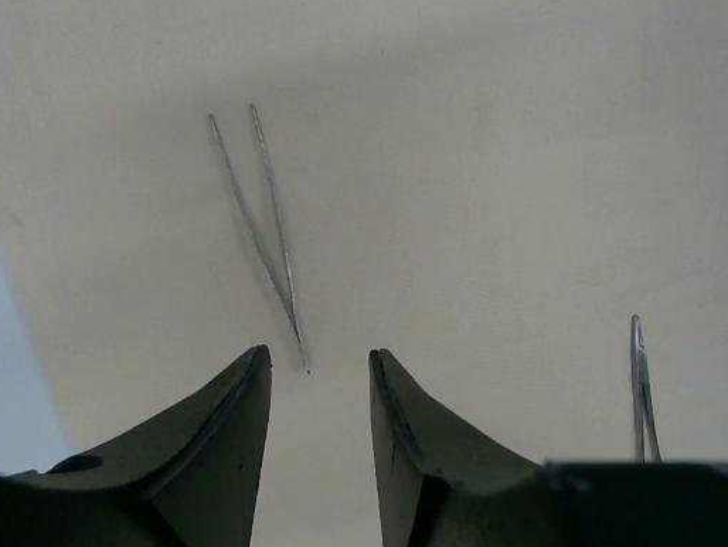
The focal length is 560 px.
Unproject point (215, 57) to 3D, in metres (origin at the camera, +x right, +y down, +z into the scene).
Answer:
(-0.069, -0.100, 0.259)

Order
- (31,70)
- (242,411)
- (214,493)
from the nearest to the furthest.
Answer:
(214,493) → (242,411) → (31,70)

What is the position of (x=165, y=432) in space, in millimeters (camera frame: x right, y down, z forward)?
(-31, 25, 86)

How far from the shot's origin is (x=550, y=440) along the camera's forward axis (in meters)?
0.339

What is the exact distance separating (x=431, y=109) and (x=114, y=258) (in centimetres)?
17.4

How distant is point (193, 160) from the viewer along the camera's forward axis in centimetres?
26.8

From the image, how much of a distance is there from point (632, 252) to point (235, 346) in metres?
0.227

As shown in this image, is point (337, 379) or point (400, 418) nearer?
point (400, 418)

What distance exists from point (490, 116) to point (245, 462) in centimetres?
23.3

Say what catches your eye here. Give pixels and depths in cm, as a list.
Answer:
- tweezers [286, 289]: 29.0 cm

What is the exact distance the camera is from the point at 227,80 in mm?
262

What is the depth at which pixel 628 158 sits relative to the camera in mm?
307

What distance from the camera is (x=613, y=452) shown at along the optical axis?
35.0 centimetres

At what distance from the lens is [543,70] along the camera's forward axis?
0.288 meters

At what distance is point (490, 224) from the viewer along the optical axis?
0.990ft

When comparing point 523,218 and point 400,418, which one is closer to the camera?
point 400,418

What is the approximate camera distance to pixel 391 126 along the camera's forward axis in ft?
0.923

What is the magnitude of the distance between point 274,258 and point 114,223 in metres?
0.080
